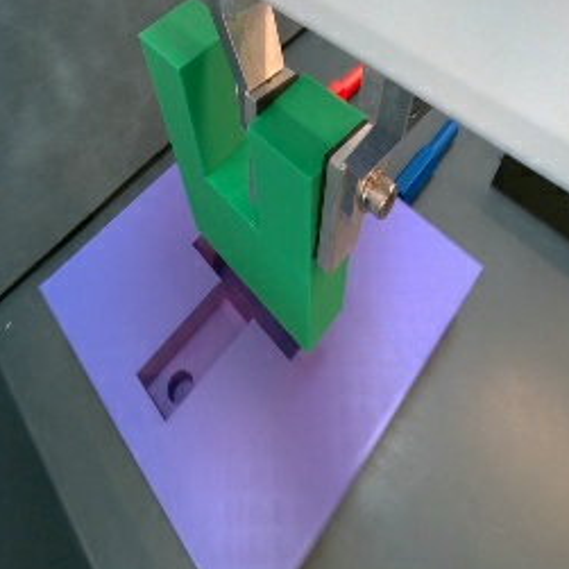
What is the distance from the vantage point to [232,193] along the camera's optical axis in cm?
17.5

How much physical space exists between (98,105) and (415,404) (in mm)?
355

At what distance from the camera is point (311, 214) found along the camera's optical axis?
0.125 metres

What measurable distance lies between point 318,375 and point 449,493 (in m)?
0.114

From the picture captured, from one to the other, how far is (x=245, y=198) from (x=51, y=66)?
0.274 metres

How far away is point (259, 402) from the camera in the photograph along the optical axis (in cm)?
21.9

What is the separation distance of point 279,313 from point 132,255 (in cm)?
13.8

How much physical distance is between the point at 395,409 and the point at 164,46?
0.190 meters

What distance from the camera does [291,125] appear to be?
0.411 ft

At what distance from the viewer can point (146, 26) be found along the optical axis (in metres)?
0.360

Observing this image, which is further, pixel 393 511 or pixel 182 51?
pixel 393 511

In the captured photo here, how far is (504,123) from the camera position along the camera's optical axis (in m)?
0.062

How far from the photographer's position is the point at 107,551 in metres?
0.237

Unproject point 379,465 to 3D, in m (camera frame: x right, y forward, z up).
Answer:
(0.068, 0.252, -0.097)

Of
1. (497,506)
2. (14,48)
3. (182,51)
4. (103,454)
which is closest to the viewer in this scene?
(182,51)

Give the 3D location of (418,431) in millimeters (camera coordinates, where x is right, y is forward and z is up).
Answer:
(98, 260, -81)

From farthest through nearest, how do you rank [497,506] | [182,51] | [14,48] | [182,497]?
[14,48] > [497,506] > [182,497] > [182,51]

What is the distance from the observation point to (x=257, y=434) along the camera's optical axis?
0.695ft

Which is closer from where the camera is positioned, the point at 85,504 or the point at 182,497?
the point at 182,497

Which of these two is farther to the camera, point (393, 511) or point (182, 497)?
point (393, 511)

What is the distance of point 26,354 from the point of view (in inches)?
11.75

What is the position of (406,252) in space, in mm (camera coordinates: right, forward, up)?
(88, 258, 17)

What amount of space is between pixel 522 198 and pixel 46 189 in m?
0.448
